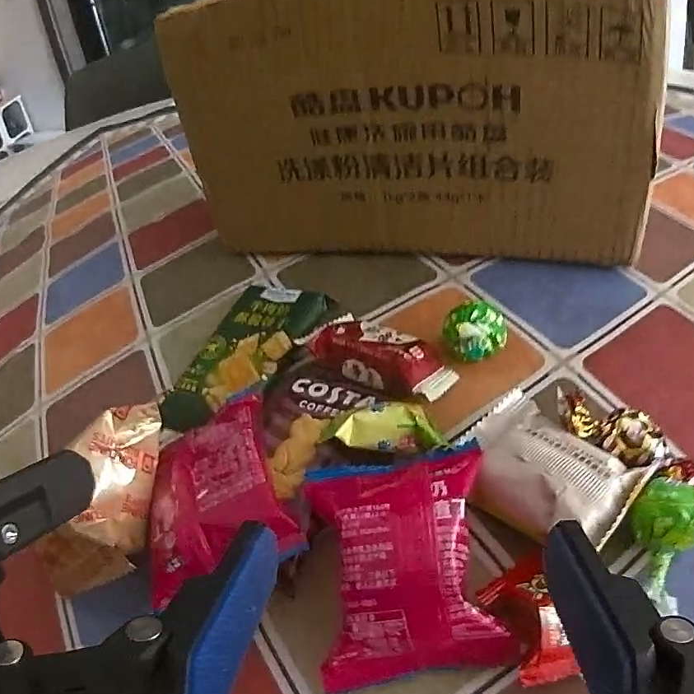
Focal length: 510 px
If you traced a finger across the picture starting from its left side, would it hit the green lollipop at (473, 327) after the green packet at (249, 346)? Yes.
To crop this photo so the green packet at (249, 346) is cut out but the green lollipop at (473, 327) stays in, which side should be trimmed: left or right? Left.
